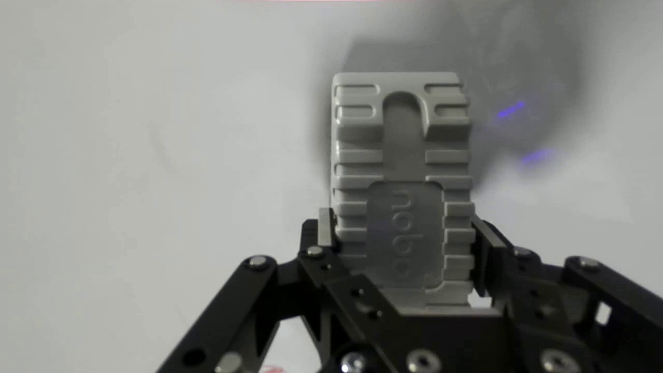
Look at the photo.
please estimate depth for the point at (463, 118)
In camera coordinates, the point at (463, 118) has a depth of 13.6 centimetres.
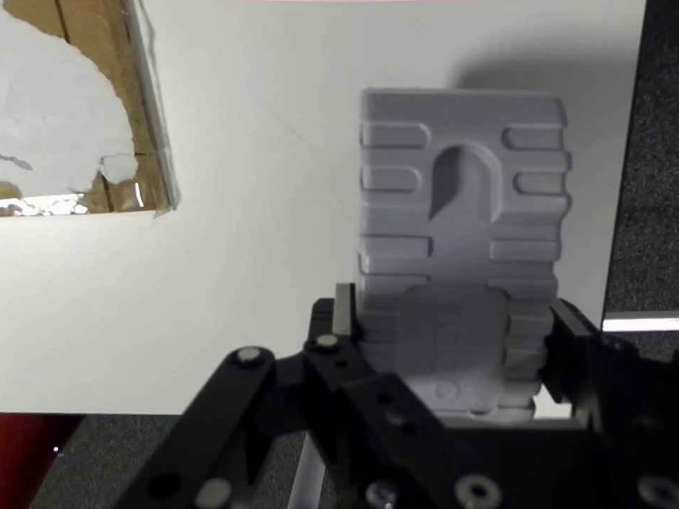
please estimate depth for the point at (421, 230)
In camera coordinates, the point at (421, 230) has a depth of 13.5 centimetres.
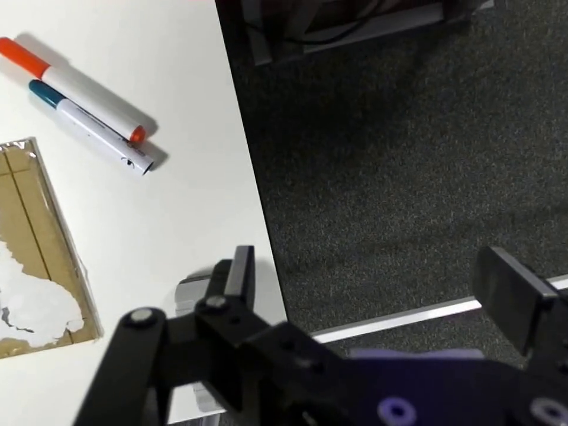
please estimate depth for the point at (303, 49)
In camera coordinates, the point at (303, 49) has a depth of 104.1 centimetres.
